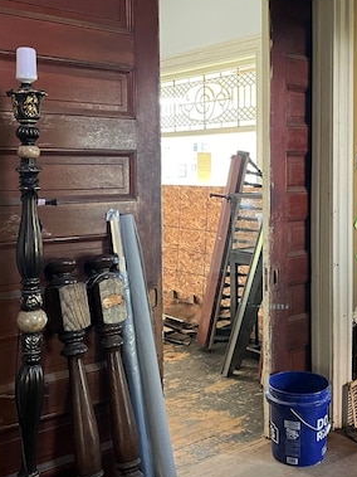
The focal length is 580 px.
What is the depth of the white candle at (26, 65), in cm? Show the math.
Opposite edges: (26, 46), (26, 83)
Actual span ≈ 11.0 cm
Apparent span = 83 - 46 = 37 px
Distance from the camera = focal length · actual span / apparent span = 580 · 11.0 / 37 = 172.4 cm
